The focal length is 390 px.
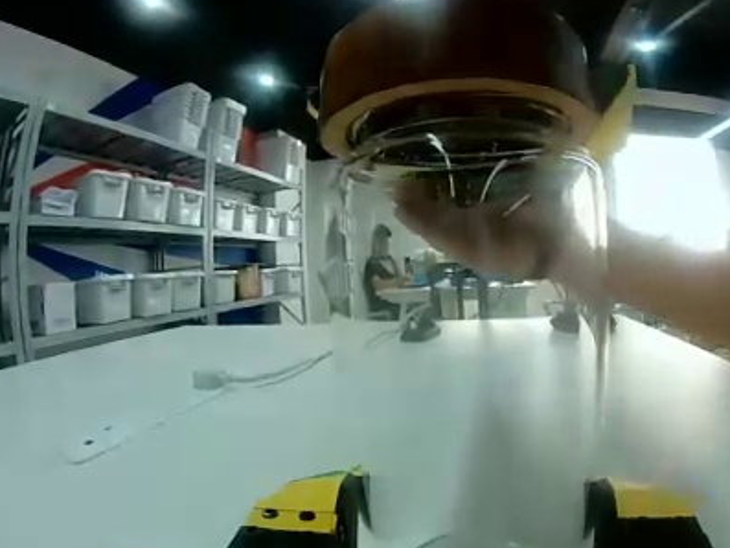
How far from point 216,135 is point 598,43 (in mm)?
3294

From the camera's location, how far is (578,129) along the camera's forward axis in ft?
0.265

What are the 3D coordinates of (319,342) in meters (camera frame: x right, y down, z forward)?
(-0.085, 0.121, 0.695)

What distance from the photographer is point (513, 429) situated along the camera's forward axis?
0.279 ft

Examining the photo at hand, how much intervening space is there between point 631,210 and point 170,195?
4.464 metres

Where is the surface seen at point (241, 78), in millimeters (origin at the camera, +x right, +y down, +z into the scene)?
(-1291, -1884, 3323)

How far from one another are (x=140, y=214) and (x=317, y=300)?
8.455 ft

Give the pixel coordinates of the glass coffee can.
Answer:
(490, 422)

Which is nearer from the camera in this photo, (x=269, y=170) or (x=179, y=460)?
(x=179, y=460)

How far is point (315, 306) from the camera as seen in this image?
4.325 meters

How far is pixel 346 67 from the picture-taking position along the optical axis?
89 millimetres

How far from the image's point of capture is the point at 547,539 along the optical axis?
0.078 m

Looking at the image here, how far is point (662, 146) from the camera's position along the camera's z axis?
3549 millimetres

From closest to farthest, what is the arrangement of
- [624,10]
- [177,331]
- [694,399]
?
[694,399], [177,331], [624,10]

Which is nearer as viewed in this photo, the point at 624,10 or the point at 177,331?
the point at 177,331

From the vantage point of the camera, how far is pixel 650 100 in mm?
3083

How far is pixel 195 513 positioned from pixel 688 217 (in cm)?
504.3

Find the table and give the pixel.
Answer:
(136, 495)

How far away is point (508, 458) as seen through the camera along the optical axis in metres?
0.085
